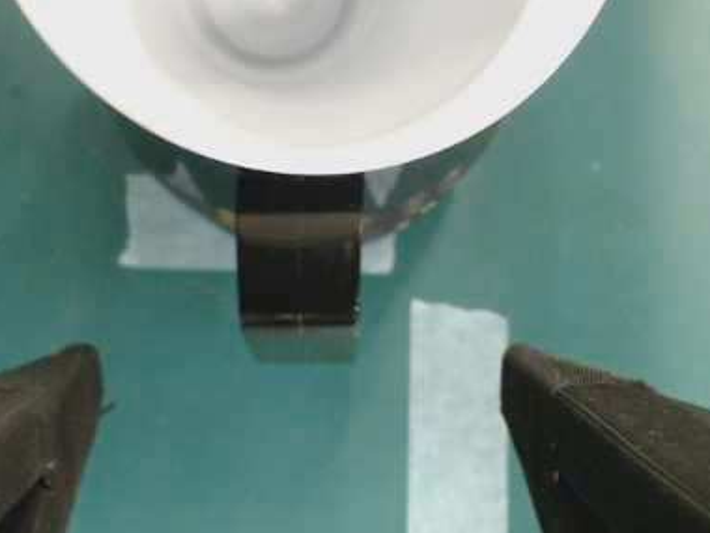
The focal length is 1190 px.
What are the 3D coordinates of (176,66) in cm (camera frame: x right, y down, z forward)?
(-2.8, -3.1, 18.8)

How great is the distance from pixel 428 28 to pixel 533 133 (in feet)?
0.15

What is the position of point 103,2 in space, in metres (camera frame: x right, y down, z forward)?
(-0.036, -0.037, 0.169)

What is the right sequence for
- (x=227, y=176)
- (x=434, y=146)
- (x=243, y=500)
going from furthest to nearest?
(x=243, y=500) > (x=227, y=176) > (x=434, y=146)

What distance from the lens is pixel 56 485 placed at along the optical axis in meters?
0.14

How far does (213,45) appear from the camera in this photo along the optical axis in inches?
8.33

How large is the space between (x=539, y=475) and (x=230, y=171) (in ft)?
0.20

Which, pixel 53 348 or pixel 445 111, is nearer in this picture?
pixel 445 111

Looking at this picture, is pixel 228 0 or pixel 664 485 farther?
pixel 228 0

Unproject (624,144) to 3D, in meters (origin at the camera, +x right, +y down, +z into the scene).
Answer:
(0.051, -0.023, 0.226)

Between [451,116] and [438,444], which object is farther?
[438,444]

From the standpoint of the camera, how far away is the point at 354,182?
161mm

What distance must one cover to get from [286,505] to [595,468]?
0.11 metres

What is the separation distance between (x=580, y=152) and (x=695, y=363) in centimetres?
4.5

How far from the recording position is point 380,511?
0.21 meters

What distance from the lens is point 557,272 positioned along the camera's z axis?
22.1 centimetres

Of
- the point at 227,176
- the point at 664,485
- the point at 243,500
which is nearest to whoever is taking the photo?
the point at 664,485

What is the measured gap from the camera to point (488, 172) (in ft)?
0.74

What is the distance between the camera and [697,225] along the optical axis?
22.3cm

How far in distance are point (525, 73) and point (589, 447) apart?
0.05m

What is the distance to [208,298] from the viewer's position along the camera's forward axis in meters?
0.22

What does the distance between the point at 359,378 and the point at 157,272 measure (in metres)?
0.04

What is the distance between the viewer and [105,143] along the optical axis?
0.23 metres
